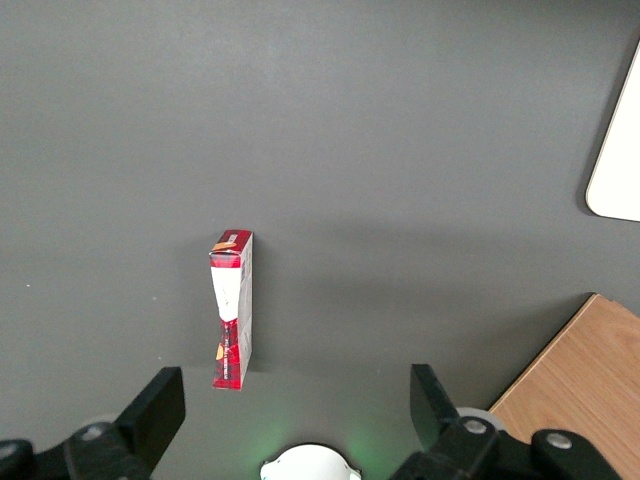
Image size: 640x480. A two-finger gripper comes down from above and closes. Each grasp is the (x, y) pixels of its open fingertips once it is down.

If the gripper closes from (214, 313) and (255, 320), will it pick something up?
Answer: Yes

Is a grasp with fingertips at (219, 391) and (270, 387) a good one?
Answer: No

